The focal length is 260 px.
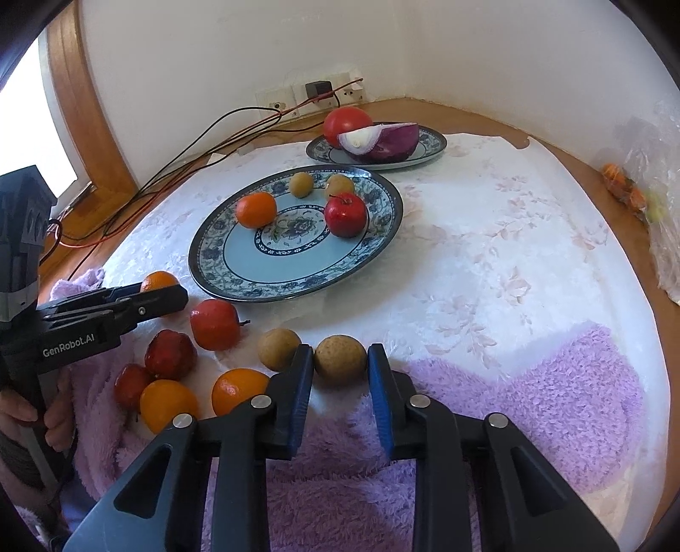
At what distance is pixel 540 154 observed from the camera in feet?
0.79

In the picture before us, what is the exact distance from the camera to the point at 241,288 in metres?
0.17

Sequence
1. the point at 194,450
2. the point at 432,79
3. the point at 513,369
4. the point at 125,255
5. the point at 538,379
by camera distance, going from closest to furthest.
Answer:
the point at 194,450 < the point at 538,379 < the point at 513,369 < the point at 125,255 < the point at 432,79

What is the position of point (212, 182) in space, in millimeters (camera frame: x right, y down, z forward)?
(-191, -157, 338)

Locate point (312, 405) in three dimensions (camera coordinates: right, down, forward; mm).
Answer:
(-13, 58, 117)

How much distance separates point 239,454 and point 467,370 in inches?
4.28

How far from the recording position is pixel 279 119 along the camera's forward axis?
472 mm

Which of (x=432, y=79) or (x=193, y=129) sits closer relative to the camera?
(x=193, y=129)

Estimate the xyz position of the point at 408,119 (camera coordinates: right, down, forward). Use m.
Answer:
(0.133, -0.321, 0.414)

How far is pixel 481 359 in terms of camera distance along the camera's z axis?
0.383 ft

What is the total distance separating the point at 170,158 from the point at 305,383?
0.61 m

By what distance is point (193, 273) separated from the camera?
0.556 ft

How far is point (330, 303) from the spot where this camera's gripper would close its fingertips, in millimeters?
39

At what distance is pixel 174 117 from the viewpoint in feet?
1.28

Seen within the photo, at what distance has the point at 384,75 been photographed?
0.53m

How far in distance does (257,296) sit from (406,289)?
0.293ft

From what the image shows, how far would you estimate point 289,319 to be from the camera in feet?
0.50

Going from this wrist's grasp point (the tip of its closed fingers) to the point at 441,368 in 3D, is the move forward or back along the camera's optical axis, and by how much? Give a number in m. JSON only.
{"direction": "back", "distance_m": 0.020}

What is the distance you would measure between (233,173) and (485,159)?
0.35m

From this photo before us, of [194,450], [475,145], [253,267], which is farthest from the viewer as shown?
[475,145]

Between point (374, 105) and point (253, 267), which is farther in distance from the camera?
point (374, 105)

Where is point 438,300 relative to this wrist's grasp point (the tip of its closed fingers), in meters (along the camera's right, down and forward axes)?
(0.057, -0.028, 0.016)

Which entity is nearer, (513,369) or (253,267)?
(513,369)

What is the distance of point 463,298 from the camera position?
143 mm

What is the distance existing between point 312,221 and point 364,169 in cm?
7.6

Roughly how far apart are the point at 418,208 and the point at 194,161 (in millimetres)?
478

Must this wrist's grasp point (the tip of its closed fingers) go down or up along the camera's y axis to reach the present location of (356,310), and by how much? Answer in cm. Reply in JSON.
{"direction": "up", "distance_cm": 2.3}
